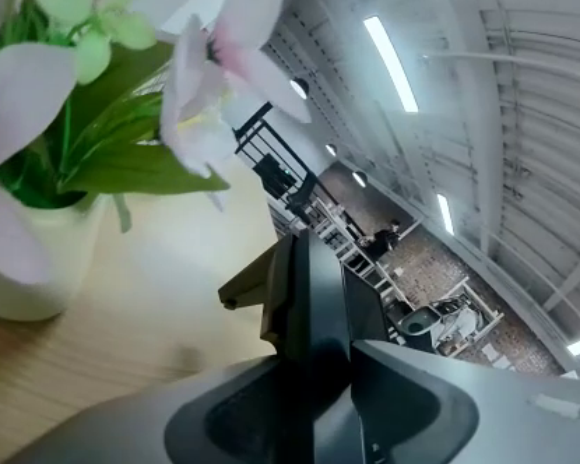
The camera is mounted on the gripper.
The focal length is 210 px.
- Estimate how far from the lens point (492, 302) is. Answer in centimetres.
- About 289.9 cm
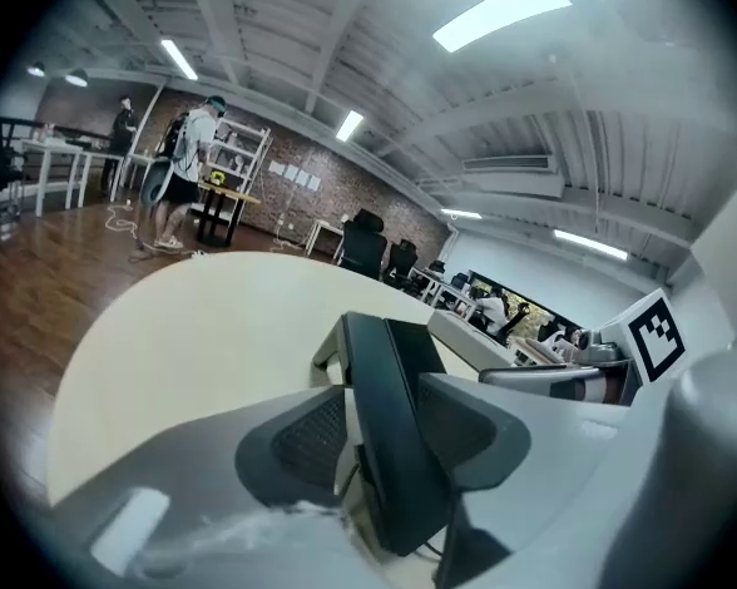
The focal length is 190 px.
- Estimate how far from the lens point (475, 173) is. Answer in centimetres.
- About 241.5 cm
